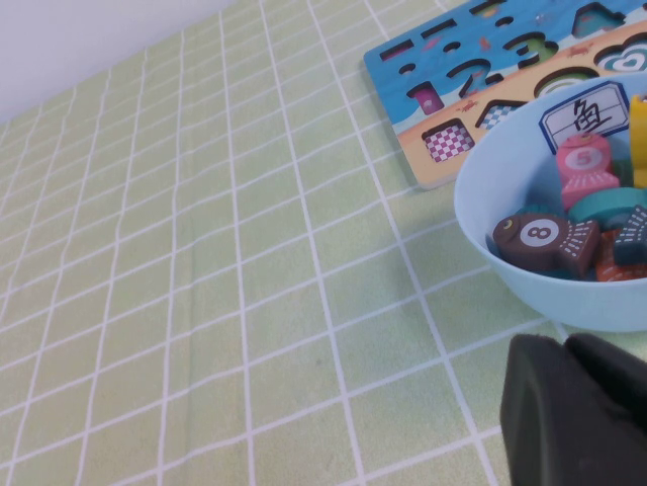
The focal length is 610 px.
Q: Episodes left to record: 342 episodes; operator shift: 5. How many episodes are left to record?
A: There are 342 episodes left to record.
Q: depth of the spot at 54,374
A: 46.1 cm.
Q: Which is closest to the camera between the green checked cloth located at 253,303 and the point located at 584,115?
A: The point located at 584,115.
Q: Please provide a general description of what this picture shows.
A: The picture shows a pale green surface with a white grid pattern, on which rest a light blue bowl of colorful toy pieces and a board with cut-out shapes, with a dark gripper visible at the lower right.
Q: Which one is closer to the lens, the spot at 27,458 or the spot at 203,133, in this image?
A: The spot at 27,458.
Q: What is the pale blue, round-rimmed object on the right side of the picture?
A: It is a bowl.
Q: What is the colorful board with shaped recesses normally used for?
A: It is normally used as a puzzle in which matching pieces are fitted into the recesses.
